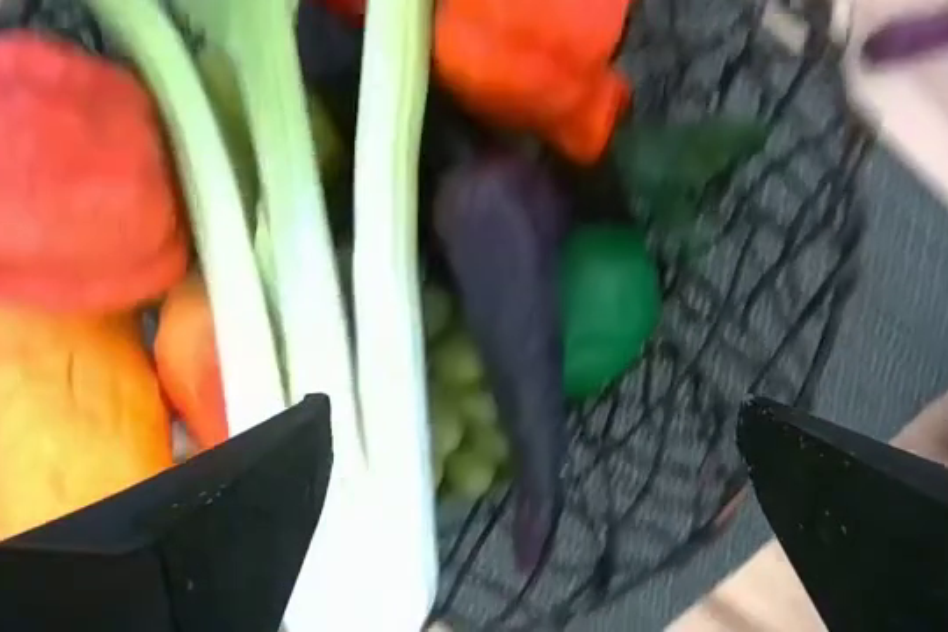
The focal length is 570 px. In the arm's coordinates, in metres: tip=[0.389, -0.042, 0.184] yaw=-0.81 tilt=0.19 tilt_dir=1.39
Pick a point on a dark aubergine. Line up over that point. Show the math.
Dark aubergine: pixel (520, 280)
Where the gripper would land: (552, 323)
Error right in the picture ≈ -0.011 m
Error up in the picture ≈ 0.015 m
Picture right, in the arm's axes = (cos(yaw), sin(yaw)) = (cos(-0.81), sin(-0.81)) = (0.689, -0.724)
Picture up, in the arm's axes = (-sin(yaw), cos(yaw)) = (0.724, 0.689)
Move = error right · picture right + error up · picture up = -0.011 · (0.689, -0.724) + 0.015 · (0.724, 0.689) = (0.003, 0.018) m
Goal = tip + move = (0.389, -0.042) + (0.003, 0.018) = (0.392, -0.024) m
Length of the move = √(0.003² + 0.018²) = 0.018 m
Lined up already (within 0.02 m)? 0.018 < 0.02, so yes
